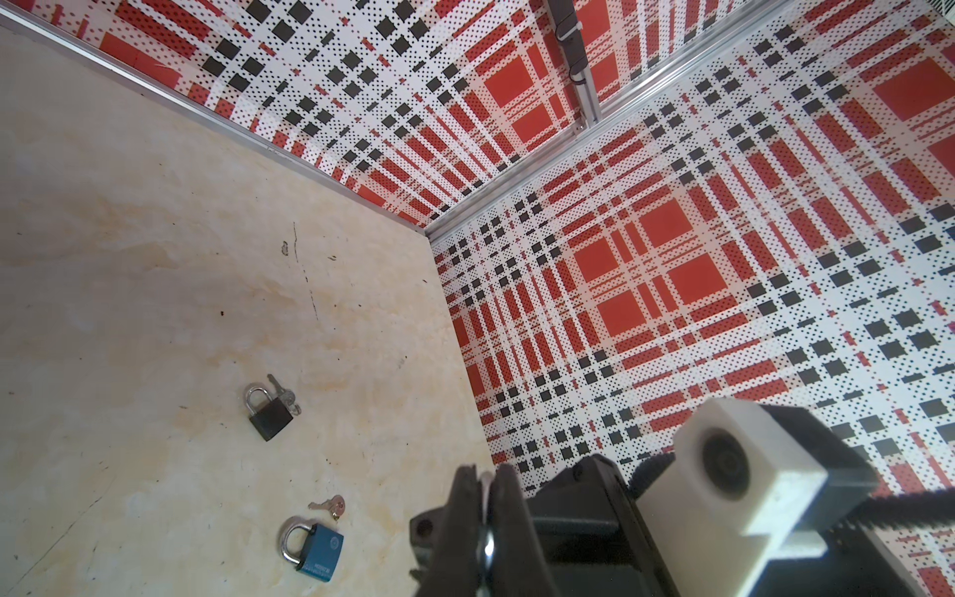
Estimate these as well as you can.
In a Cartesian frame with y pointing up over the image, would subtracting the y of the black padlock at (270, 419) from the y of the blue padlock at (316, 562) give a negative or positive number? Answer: negative
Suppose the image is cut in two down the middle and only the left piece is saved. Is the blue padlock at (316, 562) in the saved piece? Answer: yes
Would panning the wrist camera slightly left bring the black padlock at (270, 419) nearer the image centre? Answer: yes
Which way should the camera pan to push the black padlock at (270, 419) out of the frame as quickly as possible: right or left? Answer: right
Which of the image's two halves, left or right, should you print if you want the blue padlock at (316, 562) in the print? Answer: left
